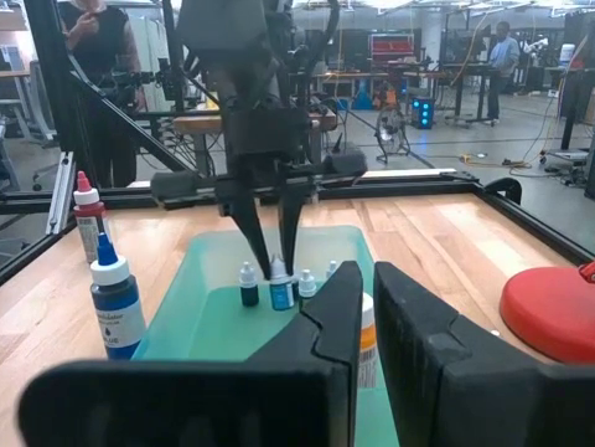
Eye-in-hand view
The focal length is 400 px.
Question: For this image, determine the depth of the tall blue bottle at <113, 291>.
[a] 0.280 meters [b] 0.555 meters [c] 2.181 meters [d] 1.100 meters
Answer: [a] 0.280 meters

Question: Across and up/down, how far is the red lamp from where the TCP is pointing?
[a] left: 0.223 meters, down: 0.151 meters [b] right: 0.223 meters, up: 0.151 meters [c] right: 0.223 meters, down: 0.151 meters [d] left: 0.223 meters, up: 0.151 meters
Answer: [c] right: 0.223 meters, down: 0.151 meters

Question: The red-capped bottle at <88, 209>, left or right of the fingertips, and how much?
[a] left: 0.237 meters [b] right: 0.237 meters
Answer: [a] left: 0.237 meters

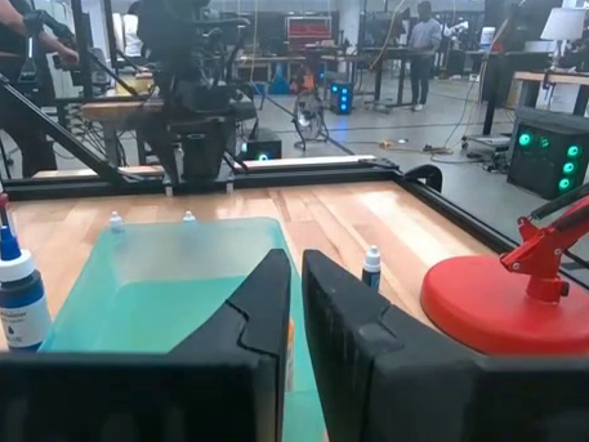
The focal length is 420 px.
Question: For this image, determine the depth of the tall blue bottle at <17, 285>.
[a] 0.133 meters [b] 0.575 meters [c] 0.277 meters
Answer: [c] 0.277 meters

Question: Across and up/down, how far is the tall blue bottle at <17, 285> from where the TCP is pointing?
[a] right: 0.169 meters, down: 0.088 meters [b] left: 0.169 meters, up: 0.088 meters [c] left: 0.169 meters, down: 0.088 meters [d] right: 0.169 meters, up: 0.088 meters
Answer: [c] left: 0.169 meters, down: 0.088 meters

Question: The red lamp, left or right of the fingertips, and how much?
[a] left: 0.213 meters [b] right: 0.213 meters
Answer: [b] right: 0.213 meters

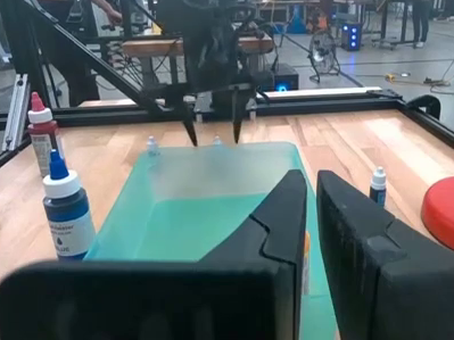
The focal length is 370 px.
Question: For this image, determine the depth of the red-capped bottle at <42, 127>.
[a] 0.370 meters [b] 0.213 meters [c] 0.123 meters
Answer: [a] 0.370 meters

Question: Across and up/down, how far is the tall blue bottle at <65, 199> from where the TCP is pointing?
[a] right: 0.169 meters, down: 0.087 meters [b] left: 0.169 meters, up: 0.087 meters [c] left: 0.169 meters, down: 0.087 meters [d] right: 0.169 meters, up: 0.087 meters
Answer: [c] left: 0.169 meters, down: 0.087 meters

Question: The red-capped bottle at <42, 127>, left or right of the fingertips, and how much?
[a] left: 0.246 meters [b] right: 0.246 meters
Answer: [a] left: 0.246 meters

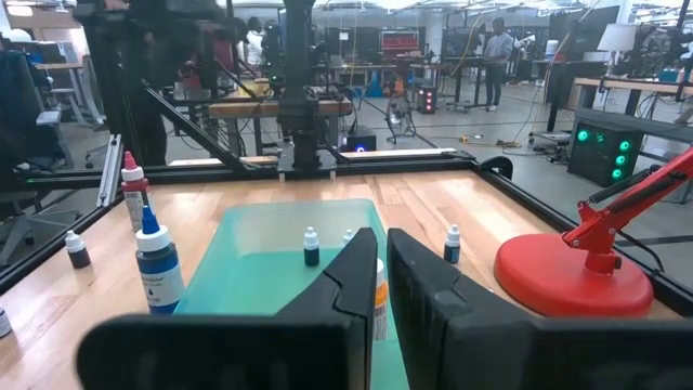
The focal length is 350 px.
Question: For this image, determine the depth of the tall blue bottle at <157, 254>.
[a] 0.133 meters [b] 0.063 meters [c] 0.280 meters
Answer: [c] 0.280 meters

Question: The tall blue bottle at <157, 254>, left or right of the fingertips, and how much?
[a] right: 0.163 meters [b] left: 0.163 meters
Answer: [b] left: 0.163 meters

